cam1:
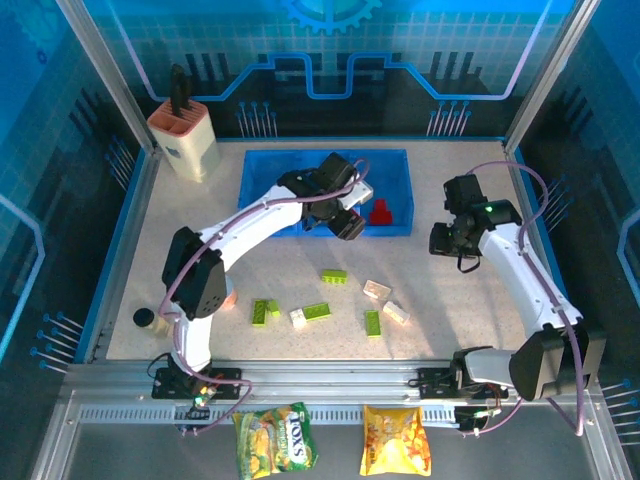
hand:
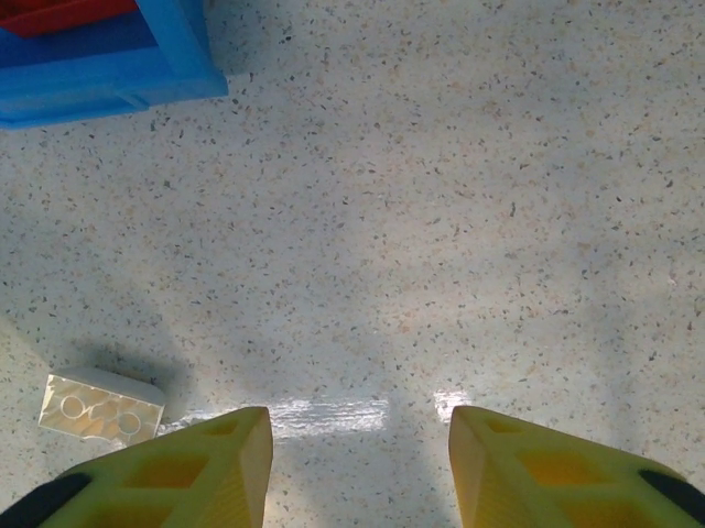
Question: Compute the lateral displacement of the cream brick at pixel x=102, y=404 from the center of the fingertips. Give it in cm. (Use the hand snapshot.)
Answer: Roughly 13.9 cm left for the cream brick at pixel x=102, y=404.

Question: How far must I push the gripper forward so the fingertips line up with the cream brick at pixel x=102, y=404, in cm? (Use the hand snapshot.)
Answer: 10.7 cm along the approach axis.

